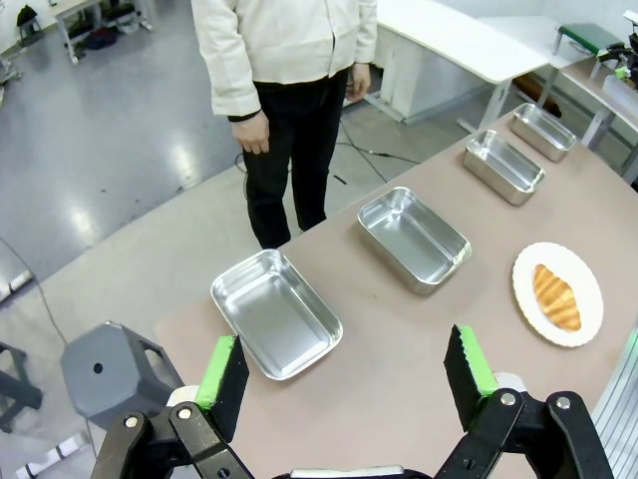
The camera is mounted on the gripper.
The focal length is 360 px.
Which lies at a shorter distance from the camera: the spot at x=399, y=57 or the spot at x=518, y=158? spot at x=518, y=158
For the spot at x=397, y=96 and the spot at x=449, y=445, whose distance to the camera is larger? spot at x=397, y=96
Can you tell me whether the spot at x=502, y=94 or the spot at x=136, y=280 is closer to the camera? spot at x=502, y=94
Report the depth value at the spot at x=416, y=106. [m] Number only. 2.21
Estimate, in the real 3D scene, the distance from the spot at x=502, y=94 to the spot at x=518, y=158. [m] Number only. 0.80
